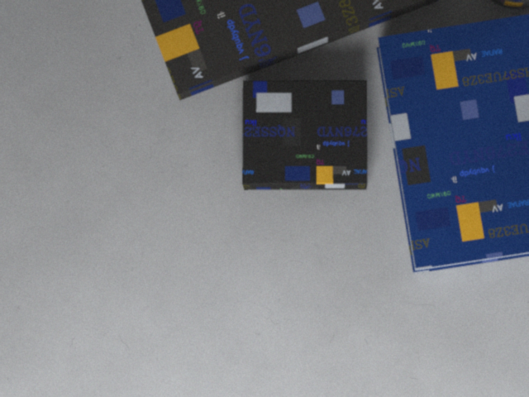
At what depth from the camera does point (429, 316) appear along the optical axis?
3.890ft

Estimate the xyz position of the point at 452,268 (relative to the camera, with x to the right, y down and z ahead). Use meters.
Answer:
(0.137, 0.051, 1.190)

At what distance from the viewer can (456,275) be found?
1189 mm

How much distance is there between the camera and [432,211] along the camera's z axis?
1.17m

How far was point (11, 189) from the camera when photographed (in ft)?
3.97

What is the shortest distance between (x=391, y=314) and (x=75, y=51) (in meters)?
0.30

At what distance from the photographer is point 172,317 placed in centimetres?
119.1

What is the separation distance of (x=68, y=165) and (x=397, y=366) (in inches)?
11.15

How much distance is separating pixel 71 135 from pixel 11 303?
0.430ft

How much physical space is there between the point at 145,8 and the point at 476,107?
0.827ft

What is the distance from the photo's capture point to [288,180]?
1.17m

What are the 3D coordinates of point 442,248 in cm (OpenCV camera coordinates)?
(12.6, 3.5, 116.1)

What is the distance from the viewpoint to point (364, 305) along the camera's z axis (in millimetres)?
1188

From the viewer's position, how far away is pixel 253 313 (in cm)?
119.0
